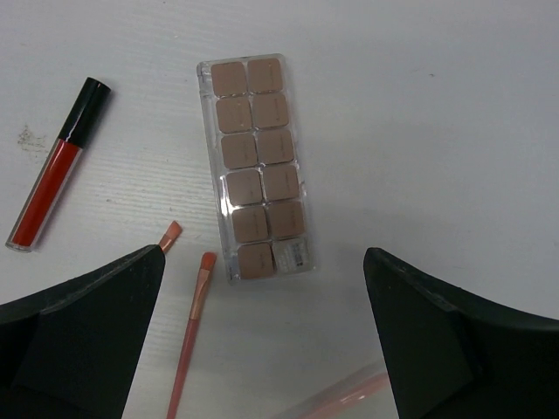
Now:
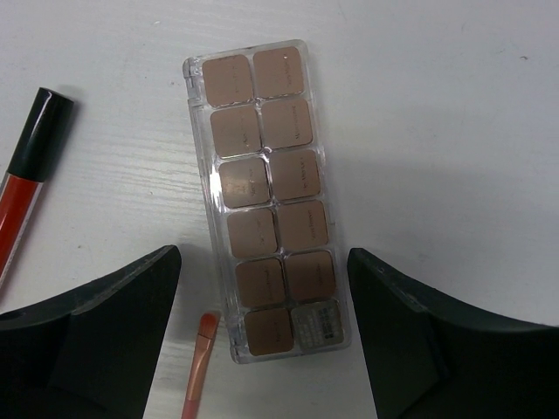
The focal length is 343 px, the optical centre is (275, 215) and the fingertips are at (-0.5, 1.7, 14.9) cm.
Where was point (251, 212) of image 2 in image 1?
[244, 171]
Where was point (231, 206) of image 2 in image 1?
[229, 167]
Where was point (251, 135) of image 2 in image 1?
[245, 118]
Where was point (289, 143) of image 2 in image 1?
[272, 124]
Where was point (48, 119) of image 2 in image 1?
[93, 100]
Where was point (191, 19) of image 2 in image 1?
[202, 36]
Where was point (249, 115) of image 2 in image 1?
[244, 104]
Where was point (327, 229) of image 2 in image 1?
[298, 186]
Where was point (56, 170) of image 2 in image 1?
[93, 141]
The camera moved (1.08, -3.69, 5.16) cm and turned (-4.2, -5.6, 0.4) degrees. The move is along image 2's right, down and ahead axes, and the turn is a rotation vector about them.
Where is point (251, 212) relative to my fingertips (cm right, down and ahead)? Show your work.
In image 1: (244, 171)
Lens distortion: small
Without the rotation = (244, 171) rotated by (4.2, 5.6, -0.4) degrees = (277, 145)
Shift in y = 145 - 212 = -67 px
Pixels from centre = 145 - 215 = -70 px
Depth = (focal length * move down - pixels from centre * move ahead) / shift = (343 * (-3.69) - (-70) * 5.16) / (-67) = (-1265.67 - (-361.2)) / (-67) = -904.47 / (-67) = 13.5 cm
Right of the camera = (x - centre x) * depth / focal length = (251 - 275) * 13.5 / 343 = -0.9 cm
Down from the camera = (y - centre y) * depth / focal length = (212 - 215) * 13.5 / 343 = -0.1 cm
Offset = (right, down, depth) - fingertips = (-0.9, -0.1, 13.5) - (-0.5, 1.7, 14.9) = (-0.4, -1.8, -1.4) cm
Would the fingertips close on that exact spot? no
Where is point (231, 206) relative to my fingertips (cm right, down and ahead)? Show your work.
In image 1: (229, 167)
Lens distortion: small
Without the rotation = (229, 167) rotated by (4.2, 5.6, -0.4) degrees = (262, 142)
Shift in y = 142 - 206 = -64 px
Pixels from centre = 142 - 215 = -73 px
Depth = (focal length * move down - pixels from centre * move ahead) / shift = (343 * (-3.69) - (-73) * 5.16) / (-64) = (-1265.67 - (-376.68)) / (-64) = -888.99 / (-64) = 13.9 cm
Right of the camera = (x - centre x) * depth / focal length = (231 - 275) * 13.9 / 343 = -1.8 cm
Down from the camera = (y - centre y) * depth / focal length = (206 - 215) * 13.9 / 343 = -0.4 cm
Offset = (right, down, depth) - fingertips = (-1.8, -0.4, 13.9) - (-0.5, 1.7, 14.9) = (-1.3, -2.1, -1.0) cm
Would the fingertips close on that exact spot? no
